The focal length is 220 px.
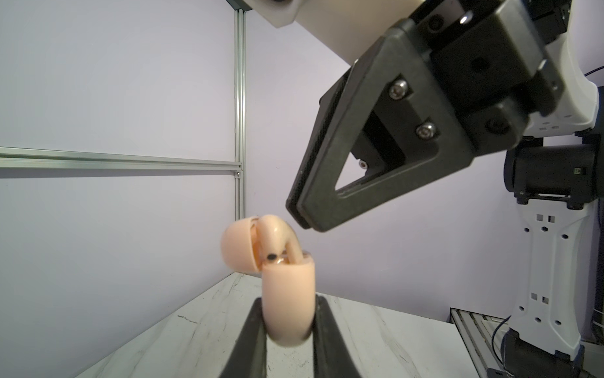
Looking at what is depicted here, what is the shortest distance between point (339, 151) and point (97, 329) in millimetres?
650

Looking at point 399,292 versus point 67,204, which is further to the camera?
point 399,292

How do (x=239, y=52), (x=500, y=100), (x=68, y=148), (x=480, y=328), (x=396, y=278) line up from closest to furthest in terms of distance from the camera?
(x=500, y=100) → (x=68, y=148) → (x=480, y=328) → (x=396, y=278) → (x=239, y=52)

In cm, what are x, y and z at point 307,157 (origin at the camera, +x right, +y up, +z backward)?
(0.2, 1.5, -11.1)

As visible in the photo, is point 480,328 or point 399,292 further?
point 399,292

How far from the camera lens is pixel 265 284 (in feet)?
0.27

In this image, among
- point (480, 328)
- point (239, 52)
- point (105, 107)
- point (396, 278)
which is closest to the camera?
point (105, 107)

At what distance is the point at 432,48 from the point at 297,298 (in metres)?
0.12

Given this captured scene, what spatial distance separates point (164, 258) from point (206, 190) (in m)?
0.23

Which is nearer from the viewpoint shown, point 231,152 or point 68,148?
point 68,148

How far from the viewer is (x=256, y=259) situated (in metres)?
0.09

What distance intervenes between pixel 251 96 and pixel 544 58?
2.834 feet

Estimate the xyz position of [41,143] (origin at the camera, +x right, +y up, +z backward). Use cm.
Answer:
(-44.9, 7.3, -35.8)

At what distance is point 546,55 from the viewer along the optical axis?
9.0 centimetres

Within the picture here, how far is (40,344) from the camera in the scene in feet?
1.23

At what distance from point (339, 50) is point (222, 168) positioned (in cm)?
71.5

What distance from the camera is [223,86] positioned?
0.78m

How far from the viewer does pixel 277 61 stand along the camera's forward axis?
80.2cm

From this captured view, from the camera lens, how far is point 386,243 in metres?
0.72

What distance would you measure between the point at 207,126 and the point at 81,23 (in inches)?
13.87

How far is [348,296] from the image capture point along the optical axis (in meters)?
0.78

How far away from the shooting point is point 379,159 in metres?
0.13

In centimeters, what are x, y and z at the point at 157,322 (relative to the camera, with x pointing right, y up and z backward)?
(-38.9, -33.5, -58.2)
